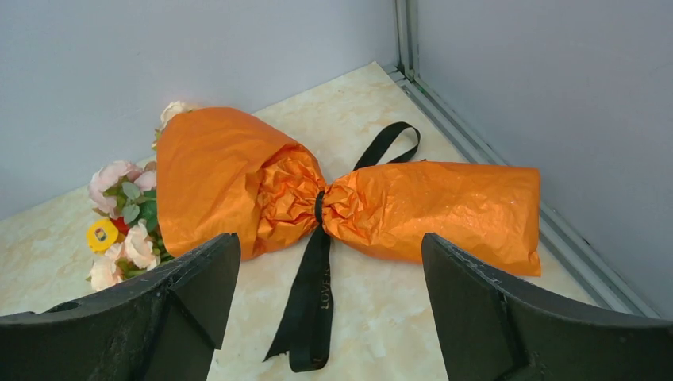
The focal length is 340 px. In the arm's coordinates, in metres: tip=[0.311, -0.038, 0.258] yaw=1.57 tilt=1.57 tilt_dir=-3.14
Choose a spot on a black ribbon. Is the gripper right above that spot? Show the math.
Black ribbon: at (302, 337)
Spot straight below the gripper: (390, 372)
Offset right in the picture: about -0.082 m
Offset up in the picture: about 0.031 m
Picture right, in the arm's axes = (cos(yaw), sin(yaw)) = (cos(1.57), sin(1.57)) = (0.001, 1.000)
Picture up, in the arm's axes = (-sin(yaw), cos(yaw)) = (-1.000, 0.001)
Move = offset right * picture right + offset up * picture up = -0.082 * (0.001, 1.000) + 0.031 * (-1.000, 0.001) = (-0.031, -0.082) m
New position = tip + move = (0.311, -0.038) + (-0.031, -0.082) = (0.280, -0.120) m
Length of the move = sqrt((-0.031)^2 + (-0.082)^2) = 0.088 m
Lined up (within 0.02 m)? 0.088 >= 0.02, so no
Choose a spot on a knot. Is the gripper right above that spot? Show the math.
Knot: at (321, 194)
Spot straight below the gripper: (390, 372)
Offset right in the picture: about -0.058 m
Offset up in the picture: about 0.184 m
Picture right, in the arm's axes = (cos(yaw), sin(yaw)) = (cos(1.57), sin(1.57)) = (0.001, 1.000)
Picture up, in the arm's axes = (-sin(yaw), cos(yaw)) = (-1.000, 0.001)
Move = offset right * picture right + offset up * picture up = -0.058 * (0.001, 1.000) + 0.184 * (-1.000, 0.001) = (-0.184, -0.058) m
New position = tip + move = (0.311, -0.038) + (-0.184, -0.058) = (0.127, -0.096) m
Length of the move = sqrt((-0.184)^2 + (-0.058)^2) = 0.193 m
Lined up (within 0.02 m)? 0.193 >= 0.02, so no
